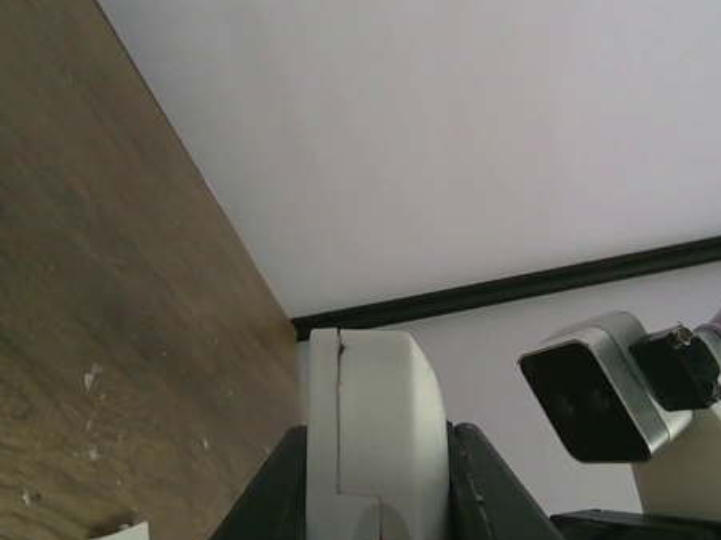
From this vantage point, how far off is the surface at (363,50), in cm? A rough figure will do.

60 cm

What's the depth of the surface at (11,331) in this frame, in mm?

323 mm

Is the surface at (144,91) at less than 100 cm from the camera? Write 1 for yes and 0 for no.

1

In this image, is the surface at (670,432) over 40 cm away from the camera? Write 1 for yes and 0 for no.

0

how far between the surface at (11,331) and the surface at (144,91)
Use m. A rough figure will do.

0.30 m

